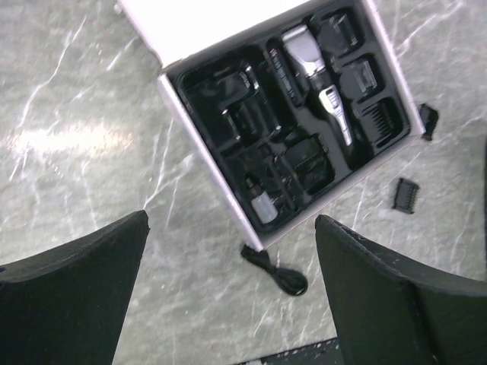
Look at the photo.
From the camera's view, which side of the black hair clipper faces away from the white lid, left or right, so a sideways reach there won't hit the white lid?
right
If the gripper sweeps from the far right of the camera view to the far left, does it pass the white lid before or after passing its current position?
after
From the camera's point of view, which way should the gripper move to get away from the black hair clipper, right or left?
left
